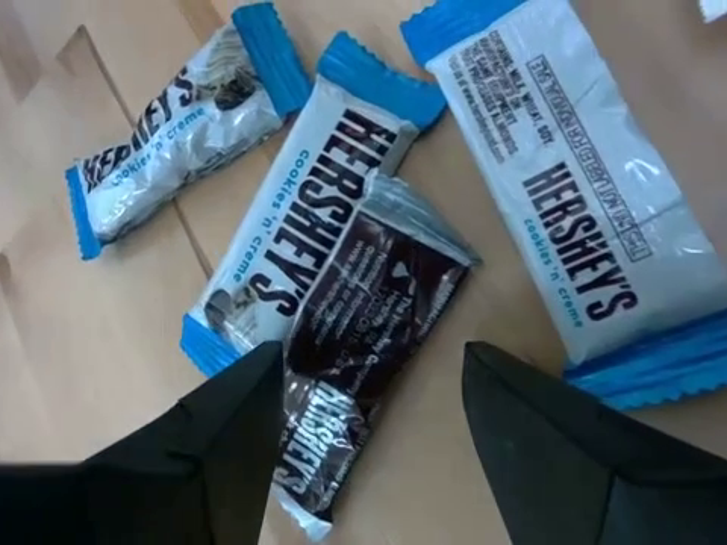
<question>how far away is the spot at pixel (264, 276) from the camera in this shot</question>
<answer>5 inches.</answer>
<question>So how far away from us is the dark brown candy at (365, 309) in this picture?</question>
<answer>4 inches.</answer>
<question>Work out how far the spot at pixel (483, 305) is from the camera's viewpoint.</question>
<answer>4 inches.</answer>
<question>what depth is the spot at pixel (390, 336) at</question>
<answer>4 inches.</answer>
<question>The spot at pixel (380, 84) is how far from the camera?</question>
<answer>5 inches.</answer>
